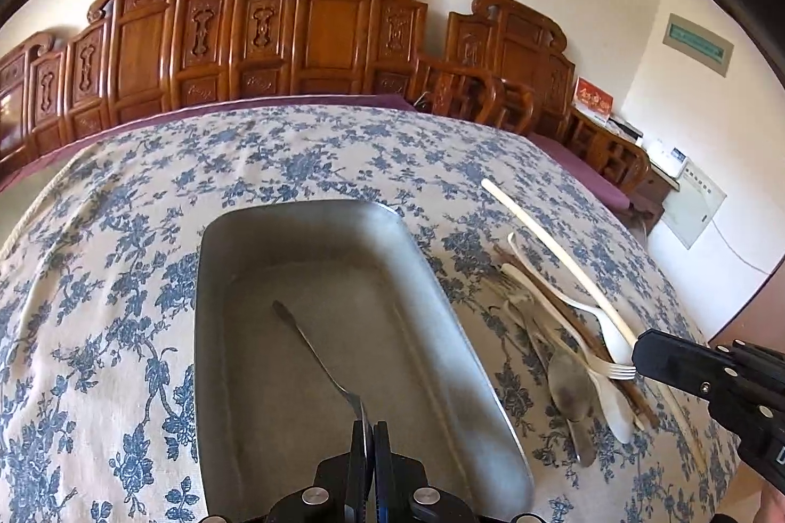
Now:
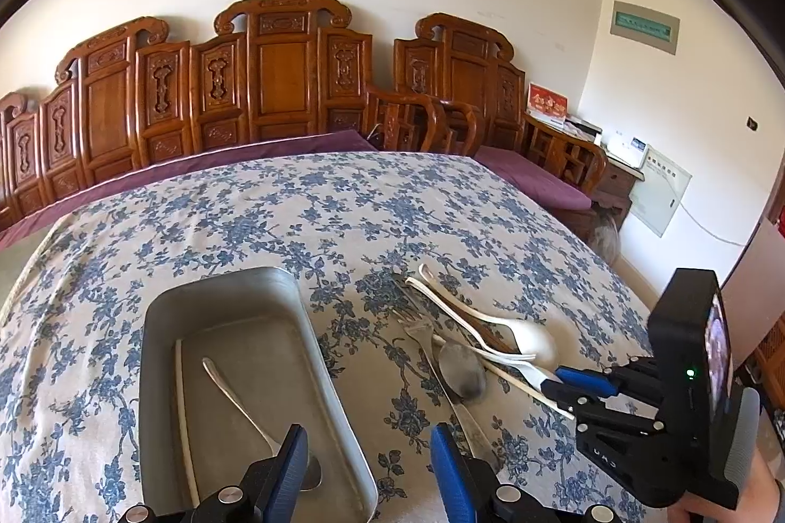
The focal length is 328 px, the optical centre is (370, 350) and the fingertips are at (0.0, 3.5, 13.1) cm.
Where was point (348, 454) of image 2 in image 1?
[457, 432]
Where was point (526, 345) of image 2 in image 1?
[608, 334]
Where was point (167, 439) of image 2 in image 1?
[221, 405]
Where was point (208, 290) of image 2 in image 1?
[280, 218]
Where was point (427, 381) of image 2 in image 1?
[527, 357]
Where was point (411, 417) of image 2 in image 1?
[515, 396]
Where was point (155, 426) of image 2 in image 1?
[208, 384]
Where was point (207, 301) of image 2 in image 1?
[276, 232]
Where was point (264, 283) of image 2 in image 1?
[349, 217]
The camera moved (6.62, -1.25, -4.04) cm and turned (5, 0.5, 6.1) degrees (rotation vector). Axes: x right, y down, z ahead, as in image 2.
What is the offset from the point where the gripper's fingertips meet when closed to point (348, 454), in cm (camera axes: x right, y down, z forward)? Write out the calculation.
Match in image 1: (457, 432)
Lens distortion: small
Corrected for the turn = (457, 432) rotated by (-5, -0.5, -6.1) degrees = (466, 453)
Shift in x = 466 - 348 = 118 px
Pixels from centre = 466 - 370 = 96 px
Depth = (focal length · move right - pixels from centre · move ahead) / shift = (328 · 6.62 - 96 · (-4.04)) / 118 = (2171.36 - (-387.84)) / 118 = 2559.2 / 118 = 21.7 cm
Right of the camera ≈ -1.5 cm
Down from the camera ≈ 7.1 cm
From the fingertips = (right, down, depth) - fingertips = (-1.5, 7.1, 21.7) - (0.0, 3.5, 13.1) = (-1.5, 3.6, 8.6) cm
Is that point where the fingertips would close? no
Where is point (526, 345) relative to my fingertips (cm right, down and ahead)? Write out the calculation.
Match in image 1: (608, 334)
Lens distortion: too large to triangulate
Depth ≈ 26.8 cm
Right of the camera ≈ 13.8 cm
Down from the camera ≈ -0.4 cm
From the fingertips = (right, down, depth) - fingertips = (13.8, -0.4, 26.8) - (0.0, 3.5, 13.1) = (13.8, -3.9, 13.7) cm
Is that point where the fingertips would close? no
